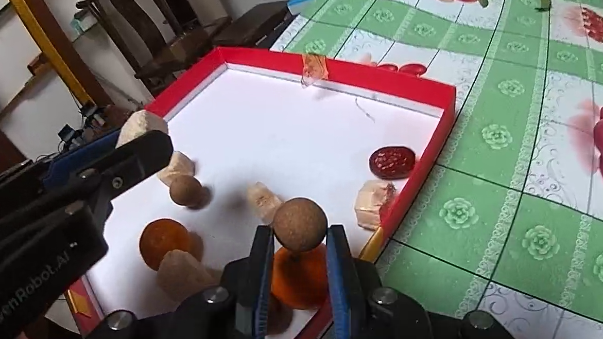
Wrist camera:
[request] Ignore everything else; how wide is the brown fruit at pixel [299, 222], in metres? Round it. Use a full sentence.
[reply] For the brown fruit at pixel [299, 222], the width is 0.02 meters.
[request] So how far away from us is the brown fruit at pixel [299, 222] in this picture, in metres? Round it. Use a full sentence.
[reply] From the viewpoint of this photo, the brown fruit at pixel [299, 222] is 0.12 meters away.
